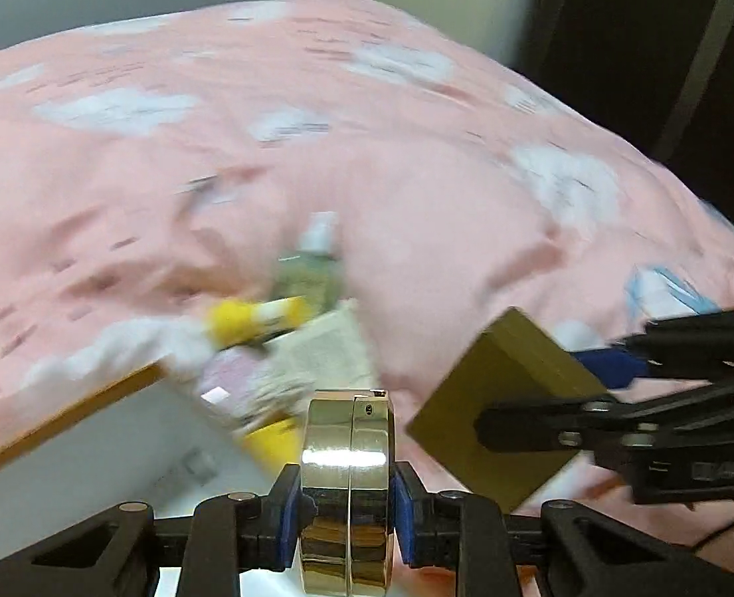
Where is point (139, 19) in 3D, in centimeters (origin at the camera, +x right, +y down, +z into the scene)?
(-53.1, -68.9, 96.9)

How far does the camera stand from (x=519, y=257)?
1.124 feet

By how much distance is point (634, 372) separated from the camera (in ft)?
0.632

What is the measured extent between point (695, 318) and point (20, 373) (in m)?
0.403

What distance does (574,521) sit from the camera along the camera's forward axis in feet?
0.272

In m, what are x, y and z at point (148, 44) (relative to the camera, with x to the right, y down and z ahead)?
(-0.431, -0.529, 0.843)

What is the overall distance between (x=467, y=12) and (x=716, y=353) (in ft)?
7.289

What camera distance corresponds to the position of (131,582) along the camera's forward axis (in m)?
0.065

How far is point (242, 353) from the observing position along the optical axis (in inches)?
14.72

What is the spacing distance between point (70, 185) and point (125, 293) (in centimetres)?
19.3

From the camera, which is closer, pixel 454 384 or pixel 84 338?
pixel 454 384

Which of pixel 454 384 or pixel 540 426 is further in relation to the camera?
pixel 454 384

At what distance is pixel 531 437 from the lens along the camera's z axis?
6.61 inches

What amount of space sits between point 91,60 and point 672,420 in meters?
0.973

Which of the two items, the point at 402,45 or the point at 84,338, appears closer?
the point at 84,338

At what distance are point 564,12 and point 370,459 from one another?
2.162m

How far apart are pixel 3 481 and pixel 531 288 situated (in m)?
0.339

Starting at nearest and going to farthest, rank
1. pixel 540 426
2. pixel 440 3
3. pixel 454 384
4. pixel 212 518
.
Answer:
1. pixel 212 518
2. pixel 540 426
3. pixel 454 384
4. pixel 440 3

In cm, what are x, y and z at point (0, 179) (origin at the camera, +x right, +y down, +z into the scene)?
(-38.7, -14.0, 41.4)

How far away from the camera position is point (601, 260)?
33.7cm

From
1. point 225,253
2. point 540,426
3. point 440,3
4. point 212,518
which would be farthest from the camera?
point 440,3

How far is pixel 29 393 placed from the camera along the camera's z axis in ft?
0.912

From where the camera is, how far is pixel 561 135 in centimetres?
77.5
